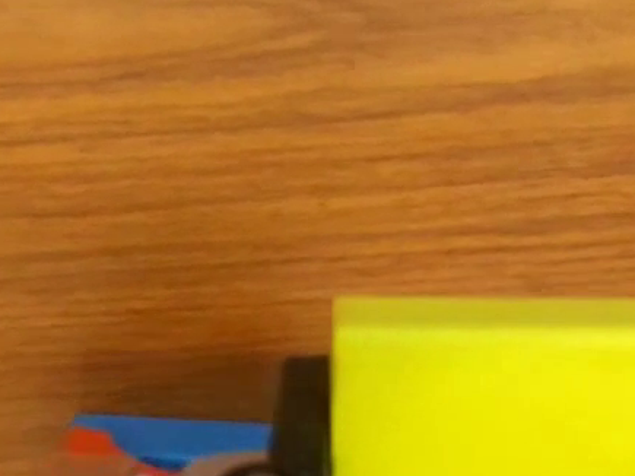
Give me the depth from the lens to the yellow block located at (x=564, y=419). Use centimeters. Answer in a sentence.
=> The yellow block located at (x=564, y=419) appears at a camera distance of 14.2 centimeters.
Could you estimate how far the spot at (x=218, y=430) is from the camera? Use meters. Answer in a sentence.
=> The range from the camera to the spot at (x=218, y=430) is 0.287 meters.
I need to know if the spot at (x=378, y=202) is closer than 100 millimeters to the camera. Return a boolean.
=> False
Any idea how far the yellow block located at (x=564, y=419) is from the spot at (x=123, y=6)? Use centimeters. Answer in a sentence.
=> A string stretched from the yellow block located at (x=564, y=419) to the spot at (x=123, y=6) would measure 17.4 centimeters.
